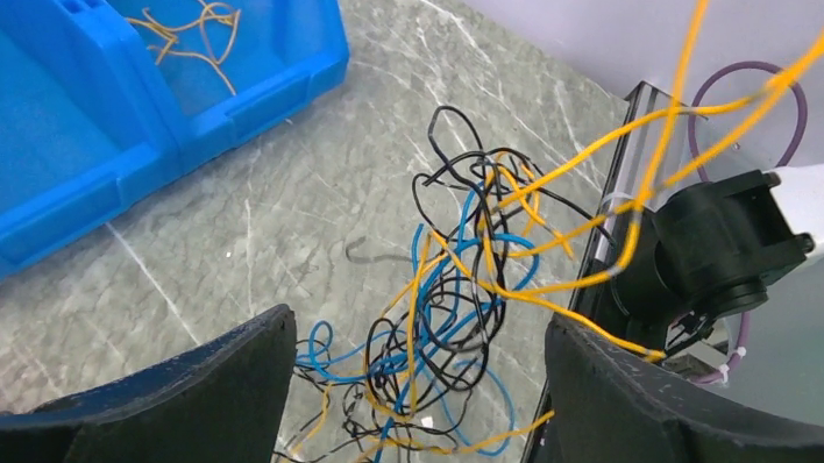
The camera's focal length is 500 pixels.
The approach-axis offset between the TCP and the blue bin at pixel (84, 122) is 0.22m.
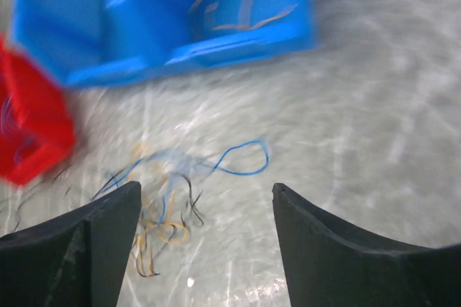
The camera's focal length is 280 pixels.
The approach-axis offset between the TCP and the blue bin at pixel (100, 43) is 0.29m.
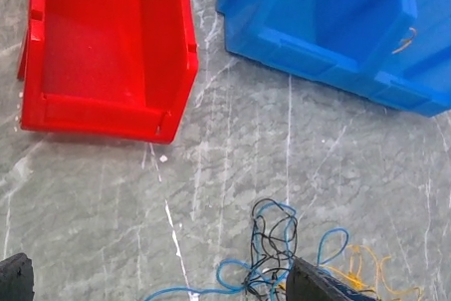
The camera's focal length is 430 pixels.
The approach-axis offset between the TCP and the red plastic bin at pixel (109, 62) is 0.26m.
